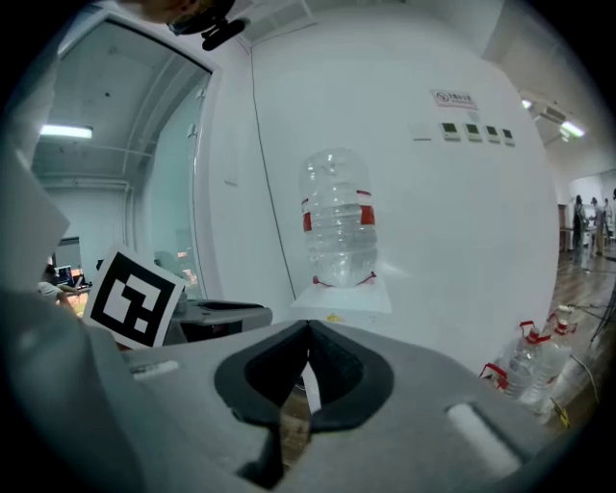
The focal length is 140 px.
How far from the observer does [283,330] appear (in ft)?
0.288

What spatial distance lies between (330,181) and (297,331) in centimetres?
42.3

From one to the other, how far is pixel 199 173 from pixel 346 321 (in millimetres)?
948

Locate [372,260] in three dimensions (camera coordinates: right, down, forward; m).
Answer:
(0.204, 0.043, 0.445)

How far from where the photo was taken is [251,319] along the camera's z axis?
142 mm

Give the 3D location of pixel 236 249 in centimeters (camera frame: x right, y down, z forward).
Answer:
(-42.9, 1.7, 81.2)

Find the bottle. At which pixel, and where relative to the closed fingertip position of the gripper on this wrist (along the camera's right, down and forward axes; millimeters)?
[338,217], offset (93, -140, 305)

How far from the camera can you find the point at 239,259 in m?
0.826

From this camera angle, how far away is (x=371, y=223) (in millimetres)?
428

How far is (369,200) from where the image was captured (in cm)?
42.7

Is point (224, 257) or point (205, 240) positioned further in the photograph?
point (224, 257)

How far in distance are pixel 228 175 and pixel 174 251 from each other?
604 mm

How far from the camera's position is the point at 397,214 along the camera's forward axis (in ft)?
1.835

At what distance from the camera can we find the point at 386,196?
568 mm

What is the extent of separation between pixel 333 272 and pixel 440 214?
1.740 ft

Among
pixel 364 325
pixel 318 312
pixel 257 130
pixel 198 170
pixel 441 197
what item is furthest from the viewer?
pixel 257 130

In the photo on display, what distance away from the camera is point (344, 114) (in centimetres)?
57.5

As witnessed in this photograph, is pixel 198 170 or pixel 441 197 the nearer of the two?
pixel 441 197
